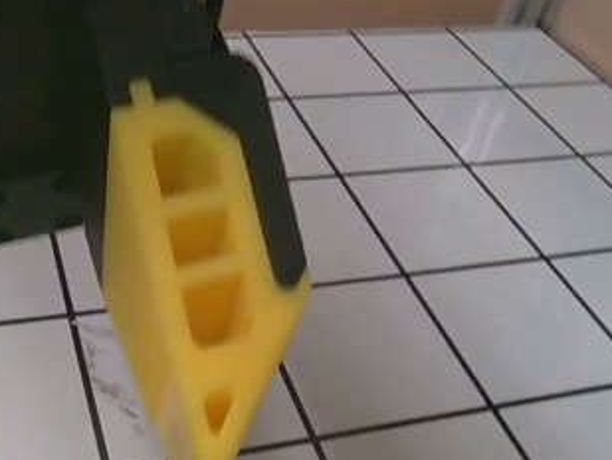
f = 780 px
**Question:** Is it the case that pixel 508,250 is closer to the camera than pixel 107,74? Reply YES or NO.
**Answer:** NO.

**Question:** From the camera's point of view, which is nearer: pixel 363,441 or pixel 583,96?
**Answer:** Pixel 363,441.

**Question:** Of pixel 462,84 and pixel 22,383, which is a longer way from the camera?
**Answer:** Pixel 462,84.

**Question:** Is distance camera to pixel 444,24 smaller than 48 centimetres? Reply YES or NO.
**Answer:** NO.

